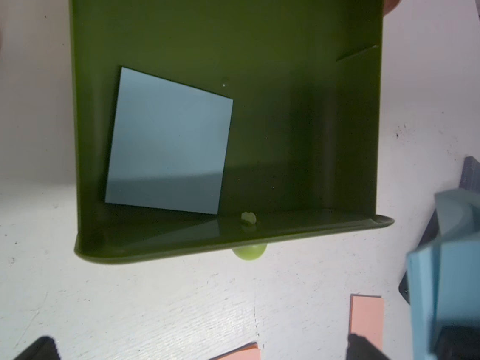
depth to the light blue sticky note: 18.4 centimetres
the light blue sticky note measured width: 7.6 centimetres
